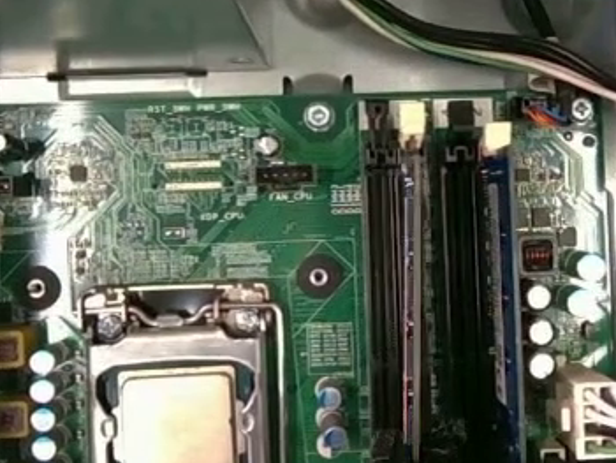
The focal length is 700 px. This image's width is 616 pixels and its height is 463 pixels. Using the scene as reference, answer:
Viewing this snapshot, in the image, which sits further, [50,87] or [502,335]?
[50,87]

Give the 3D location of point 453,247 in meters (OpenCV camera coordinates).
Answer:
(0.038, 0.004, 0.180)

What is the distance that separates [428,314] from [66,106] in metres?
0.11

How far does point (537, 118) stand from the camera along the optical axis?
0.574ft

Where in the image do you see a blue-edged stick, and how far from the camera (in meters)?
(509,266), 0.166 meters

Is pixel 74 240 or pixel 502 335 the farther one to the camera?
pixel 74 240

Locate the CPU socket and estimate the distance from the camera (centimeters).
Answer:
(169,433), 18.9 centimeters

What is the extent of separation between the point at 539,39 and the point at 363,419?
113 mm

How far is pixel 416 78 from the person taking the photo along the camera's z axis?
7.76 inches

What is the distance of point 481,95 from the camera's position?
19.0 cm

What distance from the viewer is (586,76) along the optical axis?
17.8 cm

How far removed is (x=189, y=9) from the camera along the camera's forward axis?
0.14m

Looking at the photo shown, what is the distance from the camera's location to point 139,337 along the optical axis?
7.46 inches

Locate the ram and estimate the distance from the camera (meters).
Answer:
(414, 282), 0.179 meters

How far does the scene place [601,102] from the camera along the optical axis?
0.19 metres

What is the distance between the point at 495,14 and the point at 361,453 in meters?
0.13

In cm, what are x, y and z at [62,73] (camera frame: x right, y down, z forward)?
(-6.8, -4.4, 19.7)

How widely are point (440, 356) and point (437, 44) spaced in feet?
0.27

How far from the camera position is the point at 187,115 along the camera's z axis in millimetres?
192
